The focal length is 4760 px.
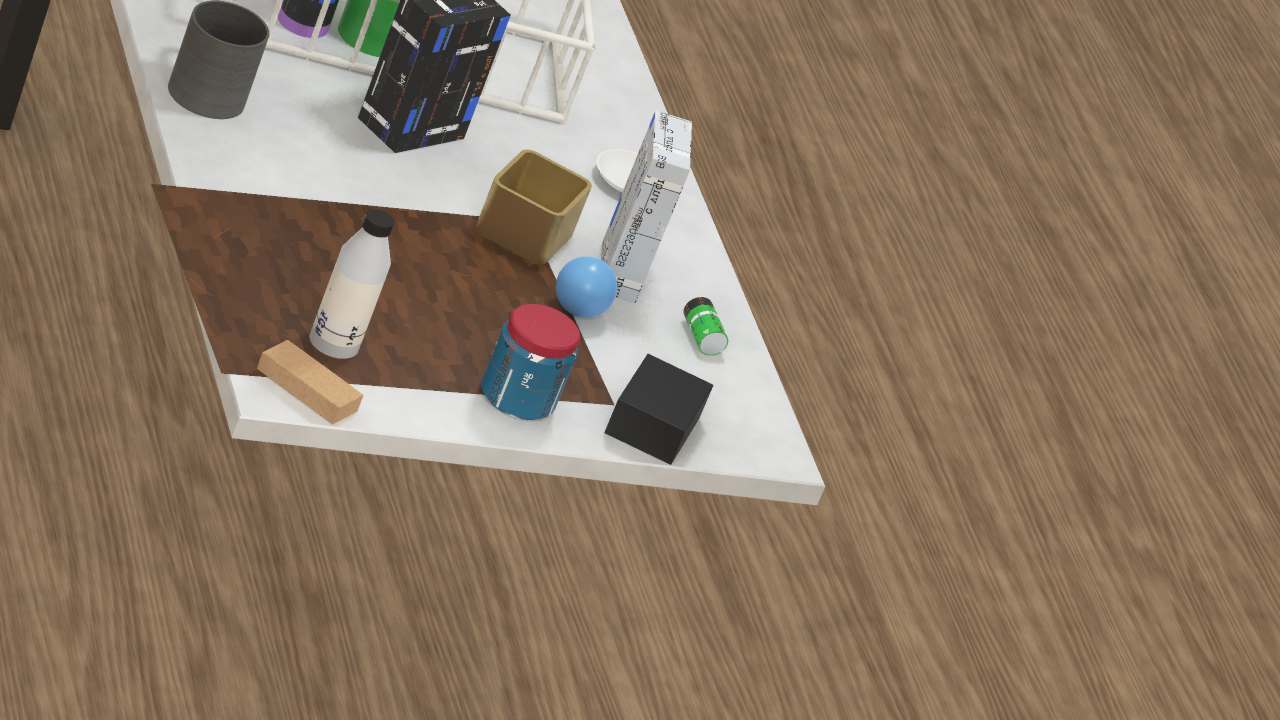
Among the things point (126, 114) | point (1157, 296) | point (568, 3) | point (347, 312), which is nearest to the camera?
point (347, 312)

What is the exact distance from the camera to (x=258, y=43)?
16.747ft

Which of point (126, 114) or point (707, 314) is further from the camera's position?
point (126, 114)

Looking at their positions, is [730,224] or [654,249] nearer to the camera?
[654,249]

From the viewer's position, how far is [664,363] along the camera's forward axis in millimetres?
4961

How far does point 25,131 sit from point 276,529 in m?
0.87

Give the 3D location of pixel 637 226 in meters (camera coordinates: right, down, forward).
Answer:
(-0.003, -0.142, 5.068)

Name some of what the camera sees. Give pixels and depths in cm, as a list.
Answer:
- box [647, 202]: 505.1 cm

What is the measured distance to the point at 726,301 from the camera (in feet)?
17.02

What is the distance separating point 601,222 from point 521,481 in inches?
49.27

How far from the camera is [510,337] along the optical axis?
4.84 meters

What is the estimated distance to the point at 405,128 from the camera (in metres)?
5.19

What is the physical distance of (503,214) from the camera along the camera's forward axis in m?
5.11

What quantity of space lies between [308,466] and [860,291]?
1149 mm

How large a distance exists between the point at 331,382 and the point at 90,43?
2.29 metres

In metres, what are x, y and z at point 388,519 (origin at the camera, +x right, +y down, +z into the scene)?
(-0.331, 0.210, 6.267)

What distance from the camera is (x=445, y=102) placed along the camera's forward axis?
5.21 m

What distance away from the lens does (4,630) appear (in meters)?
5.82
